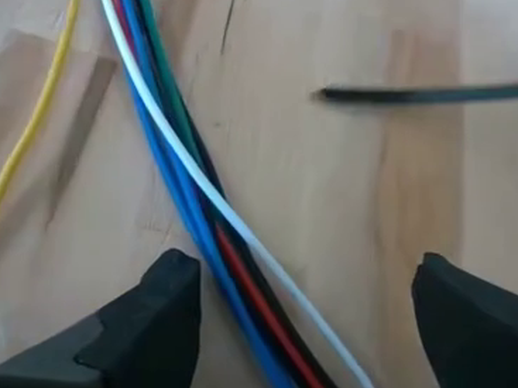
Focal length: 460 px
What's the left-right and up-down distance between where the gripper is pointing and the black strip near (357, 93)? [millimetres]
=> 17 right, then 39 up
How deep is the black strip near (357, 93) relative to the fingertips, in the gripper's pointing direction? [millimetres]
=> 37
